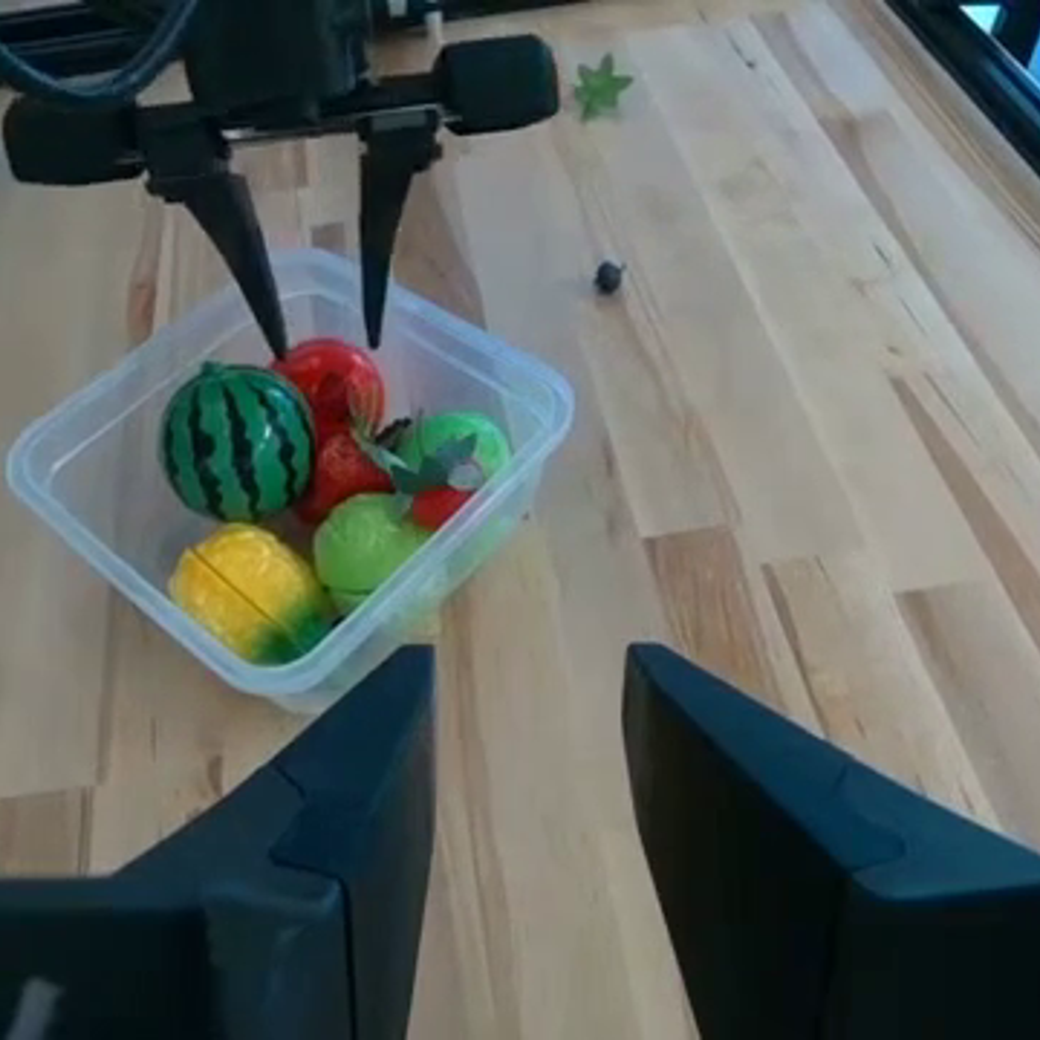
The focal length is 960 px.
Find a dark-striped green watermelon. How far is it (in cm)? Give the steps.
Pixel: (241, 423)
Endpoints: (230, 519), (244, 364)
Size in the image = sqrt((244 - 230)^2 + (519 - 364)^2) = 156 px
True size ≈ 6.2 cm
Distance = focal length * true size / size in the image = 960 * 6.2 / 156 = 38.2 cm
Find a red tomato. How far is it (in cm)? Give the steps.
Pixel: (330, 371)
Endpoints: (311, 403), (370, 361)
Size in the image = sqrt((370 - 311)^2 + (403 - 361)^2) = 72 px
True size ≈ 3.1 cm
Distance = focal length * true size / size in the image = 960 * 3.1 / 72 = 41.3 cm
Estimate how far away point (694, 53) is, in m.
0.652
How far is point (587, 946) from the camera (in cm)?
31.1
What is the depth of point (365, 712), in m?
0.088
